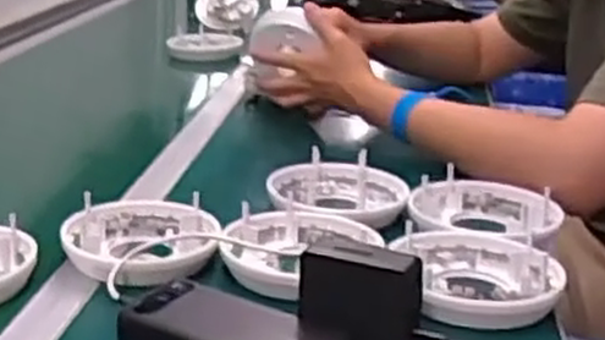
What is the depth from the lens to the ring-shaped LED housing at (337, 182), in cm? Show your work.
Edge pixels: (267, 177), (406, 205)
Real size parallel to the image plane ≈ 13.8 cm
Size in the image = sqrt((406 - 267)^2 + (205 - 177)^2) = 142 px
Focal length ≈ 940 px
Depth = focal length * real size / size in the image = 940 * 13.8 / 142 = 91.4 cm
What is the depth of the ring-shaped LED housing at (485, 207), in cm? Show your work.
Edge pixels: (410, 193), (564, 218)
Real size parallel to the image plane ≈ 14.3 cm
Size in the image = sqrt((564 - 410)^2 + (218 - 193)^2) = 156 px
Depth = focal length * real size / size in the image = 940 * 14.3 / 156 = 86.2 cm
